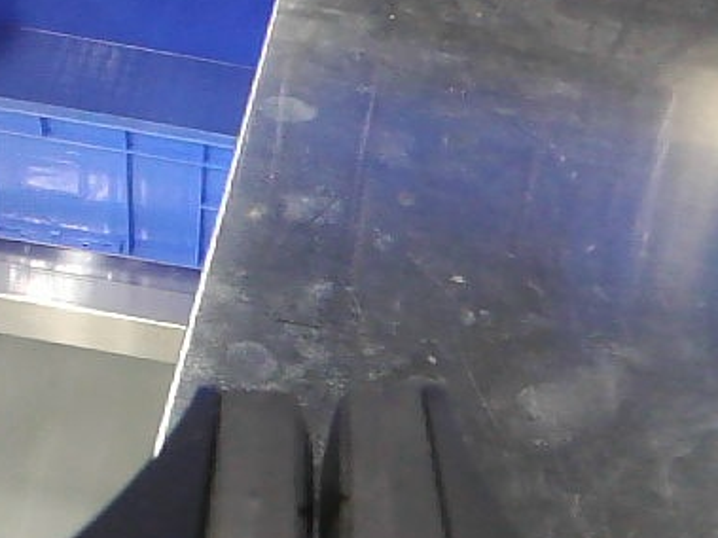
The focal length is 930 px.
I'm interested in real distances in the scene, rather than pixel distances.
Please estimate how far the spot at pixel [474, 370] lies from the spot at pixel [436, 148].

11.4 cm

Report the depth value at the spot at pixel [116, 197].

Its depth is about 78.4 cm.

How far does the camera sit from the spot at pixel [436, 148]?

I'd say 40.0 cm.

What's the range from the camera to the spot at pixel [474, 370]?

32.6 cm from the camera.

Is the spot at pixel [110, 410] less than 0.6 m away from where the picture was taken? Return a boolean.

false

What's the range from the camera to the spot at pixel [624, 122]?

Estimated at 43.3 cm.

